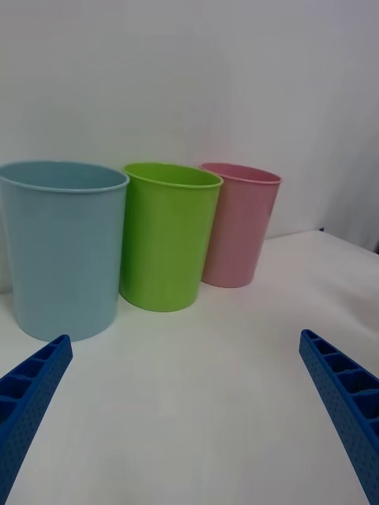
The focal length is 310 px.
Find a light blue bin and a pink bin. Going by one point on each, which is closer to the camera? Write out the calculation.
Light blue bin: pixel (59, 249), depth ~ 37.9 cm
Pink bin: pixel (237, 226), depth ~ 58.5 cm
Depths: 37.9 < 58.5
Closer: light blue bin
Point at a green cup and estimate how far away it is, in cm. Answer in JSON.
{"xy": [165, 237], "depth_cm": 47.5}
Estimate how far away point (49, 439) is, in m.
0.310
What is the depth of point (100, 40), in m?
0.455
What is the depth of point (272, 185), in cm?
56.5
